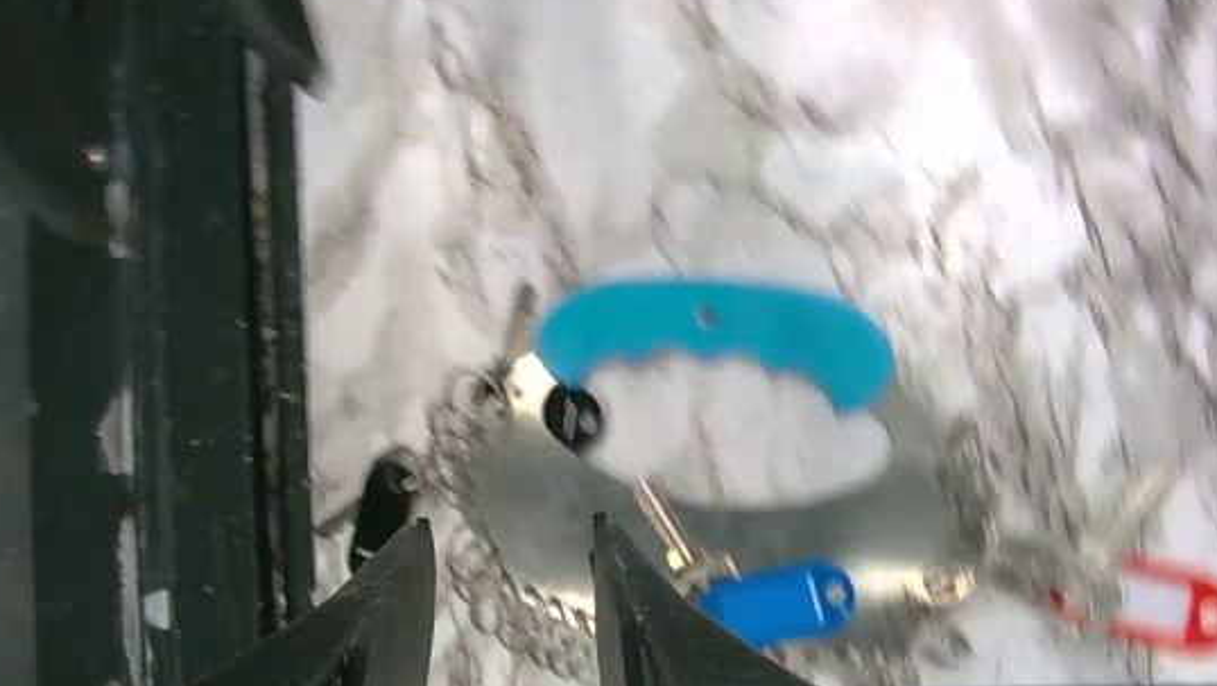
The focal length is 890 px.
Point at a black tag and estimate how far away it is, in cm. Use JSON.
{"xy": [571, 410], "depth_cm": 30.8}
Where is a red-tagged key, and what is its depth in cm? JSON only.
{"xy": [1179, 607], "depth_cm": 24.3}
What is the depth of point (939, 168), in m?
0.27
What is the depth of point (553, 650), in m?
0.31
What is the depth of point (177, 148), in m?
0.39
